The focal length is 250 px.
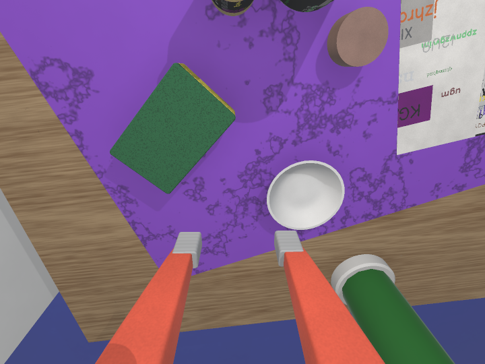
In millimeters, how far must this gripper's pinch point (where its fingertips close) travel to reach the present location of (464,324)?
2748

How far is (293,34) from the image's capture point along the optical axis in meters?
0.24

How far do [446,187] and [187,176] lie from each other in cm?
33.7

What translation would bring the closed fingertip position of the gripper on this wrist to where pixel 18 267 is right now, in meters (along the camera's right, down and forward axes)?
(-0.413, 0.130, 0.332)

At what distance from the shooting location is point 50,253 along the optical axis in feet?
1.12

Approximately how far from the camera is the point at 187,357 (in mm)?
1954

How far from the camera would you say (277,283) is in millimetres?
386

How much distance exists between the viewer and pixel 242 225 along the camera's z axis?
1.103 ft

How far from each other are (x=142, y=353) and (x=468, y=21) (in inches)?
14.66

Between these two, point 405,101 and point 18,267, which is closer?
point 405,101

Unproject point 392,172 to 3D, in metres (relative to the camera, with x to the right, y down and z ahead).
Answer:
(0.191, -0.012, 0.314)

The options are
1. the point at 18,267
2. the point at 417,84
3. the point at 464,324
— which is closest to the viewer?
the point at 417,84

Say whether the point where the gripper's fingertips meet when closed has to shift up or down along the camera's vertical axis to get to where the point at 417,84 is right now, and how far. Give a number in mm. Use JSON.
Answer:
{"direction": "up", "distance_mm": 135}

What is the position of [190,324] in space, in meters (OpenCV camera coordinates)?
(-0.087, 0.240, 0.415)

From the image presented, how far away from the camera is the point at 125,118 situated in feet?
0.89

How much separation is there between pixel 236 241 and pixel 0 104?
0.31 m

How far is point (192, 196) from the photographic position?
31.3cm

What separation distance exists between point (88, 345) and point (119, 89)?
7.538 ft

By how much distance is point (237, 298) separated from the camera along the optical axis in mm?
394

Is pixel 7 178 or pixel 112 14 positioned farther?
pixel 7 178

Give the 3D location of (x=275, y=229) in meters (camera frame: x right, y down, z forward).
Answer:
(0.045, 0.066, 0.342)

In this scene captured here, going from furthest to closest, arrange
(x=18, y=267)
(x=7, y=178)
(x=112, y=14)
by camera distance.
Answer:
(x=18, y=267), (x=7, y=178), (x=112, y=14)

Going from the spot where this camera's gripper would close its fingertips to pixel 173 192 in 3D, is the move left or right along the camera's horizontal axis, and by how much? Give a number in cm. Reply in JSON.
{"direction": "left", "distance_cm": 8.4}

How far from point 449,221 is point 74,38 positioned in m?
0.51

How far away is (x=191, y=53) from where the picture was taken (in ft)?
0.81

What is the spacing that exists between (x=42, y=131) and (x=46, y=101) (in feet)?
0.12

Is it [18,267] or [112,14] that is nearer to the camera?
[112,14]
